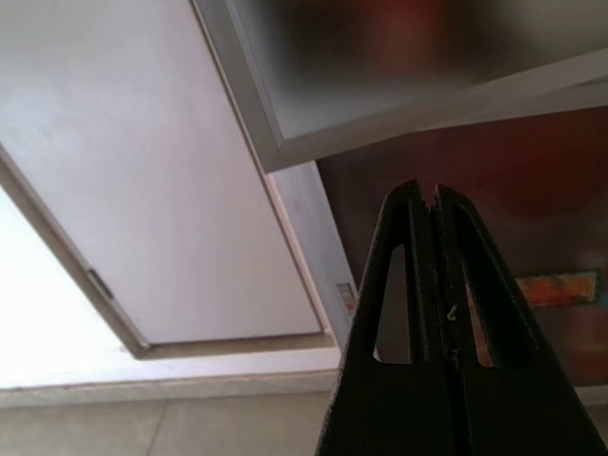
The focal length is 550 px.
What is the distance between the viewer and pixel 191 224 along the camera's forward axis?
4.163ft

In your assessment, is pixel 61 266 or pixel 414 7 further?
pixel 61 266

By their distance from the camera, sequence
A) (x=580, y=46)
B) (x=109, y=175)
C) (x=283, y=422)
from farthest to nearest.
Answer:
(x=283, y=422), (x=109, y=175), (x=580, y=46)

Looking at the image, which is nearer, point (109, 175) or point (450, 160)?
point (450, 160)

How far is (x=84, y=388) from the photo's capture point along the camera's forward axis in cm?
172.4

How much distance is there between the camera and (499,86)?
2.004 feet

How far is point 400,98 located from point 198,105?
0.471m

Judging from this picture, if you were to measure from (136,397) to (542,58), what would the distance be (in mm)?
1481

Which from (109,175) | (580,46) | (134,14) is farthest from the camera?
(109,175)

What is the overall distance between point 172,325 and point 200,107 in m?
0.685

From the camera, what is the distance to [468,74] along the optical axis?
27.53 inches

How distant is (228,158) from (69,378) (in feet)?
3.174

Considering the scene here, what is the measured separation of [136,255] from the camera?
4.485 ft

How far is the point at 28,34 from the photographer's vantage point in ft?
3.387

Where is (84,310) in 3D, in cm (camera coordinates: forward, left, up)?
(148.6, 54.3, -20.5)

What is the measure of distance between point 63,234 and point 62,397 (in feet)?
2.149

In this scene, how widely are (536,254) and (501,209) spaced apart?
11.6cm

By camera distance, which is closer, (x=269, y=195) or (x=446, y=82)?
(x=446, y=82)

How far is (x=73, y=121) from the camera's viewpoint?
114.0 cm

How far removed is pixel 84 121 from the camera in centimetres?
113.6

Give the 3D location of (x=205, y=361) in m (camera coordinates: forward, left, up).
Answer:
(1.553, 0.259, -0.358)

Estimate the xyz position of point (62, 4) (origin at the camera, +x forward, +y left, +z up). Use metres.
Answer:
(0.982, 0.398, 0.374)

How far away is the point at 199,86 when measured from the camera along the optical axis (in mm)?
1036
